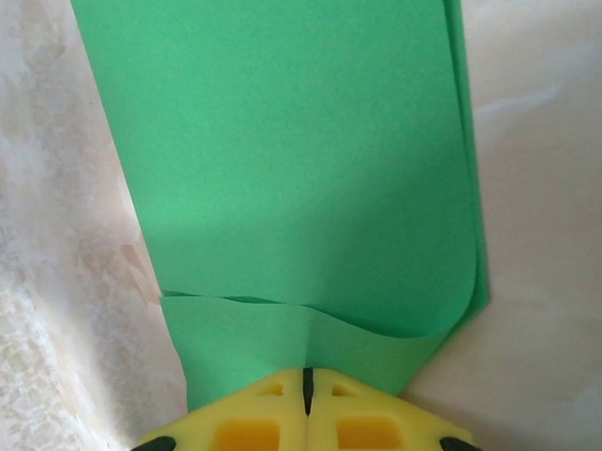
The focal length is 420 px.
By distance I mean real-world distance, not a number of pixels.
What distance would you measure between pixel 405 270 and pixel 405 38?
37 millimetres

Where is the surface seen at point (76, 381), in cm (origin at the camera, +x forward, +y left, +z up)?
(21.4, 11.5, -8.0)

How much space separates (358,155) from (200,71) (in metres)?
0.045

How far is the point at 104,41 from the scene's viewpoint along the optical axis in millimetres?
118

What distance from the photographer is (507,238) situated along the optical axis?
0.060 m

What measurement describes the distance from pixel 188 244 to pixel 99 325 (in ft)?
0.285

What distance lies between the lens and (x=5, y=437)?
0.407 meters

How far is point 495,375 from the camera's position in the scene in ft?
0.218

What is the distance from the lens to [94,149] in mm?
138

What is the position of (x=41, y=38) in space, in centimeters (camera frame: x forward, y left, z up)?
(14.3, 8.8, 6.3)

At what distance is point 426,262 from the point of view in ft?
0.226

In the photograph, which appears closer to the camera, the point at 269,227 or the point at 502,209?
the point at 502,209

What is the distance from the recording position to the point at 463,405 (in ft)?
0.234

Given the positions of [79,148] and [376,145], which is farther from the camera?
[79,148]

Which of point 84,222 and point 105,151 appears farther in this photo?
point 84,222

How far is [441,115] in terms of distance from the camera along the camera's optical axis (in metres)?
0.062

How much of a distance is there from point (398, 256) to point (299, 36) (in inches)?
1.68
